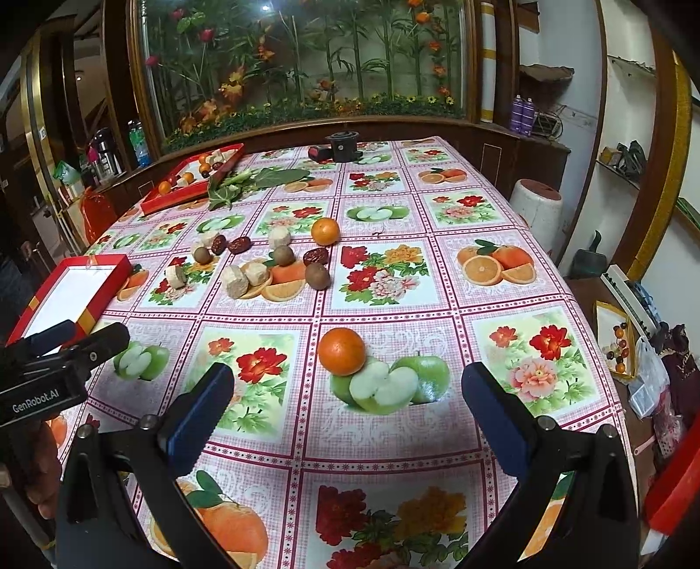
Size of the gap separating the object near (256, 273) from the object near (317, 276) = 45 millimetres
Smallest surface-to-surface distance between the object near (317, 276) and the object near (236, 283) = 59 millimetres
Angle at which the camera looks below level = 43 degrees
